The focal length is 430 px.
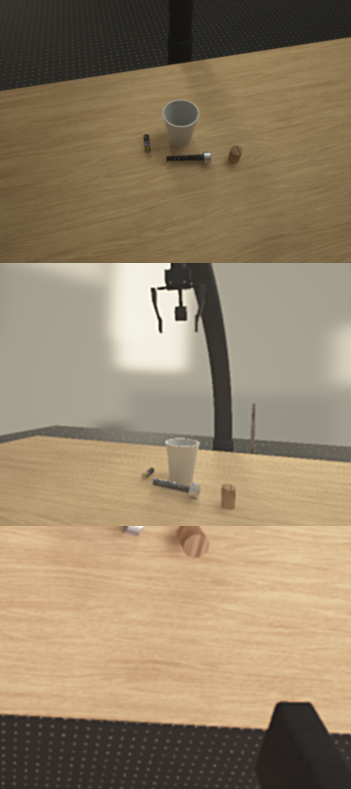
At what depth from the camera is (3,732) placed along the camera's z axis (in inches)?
69.04

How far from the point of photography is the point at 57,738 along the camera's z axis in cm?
183.1

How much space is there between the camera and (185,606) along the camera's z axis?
1.781 ft

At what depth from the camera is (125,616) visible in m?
0.54

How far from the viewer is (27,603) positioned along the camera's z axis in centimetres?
49.7

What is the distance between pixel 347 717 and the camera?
2.409ft
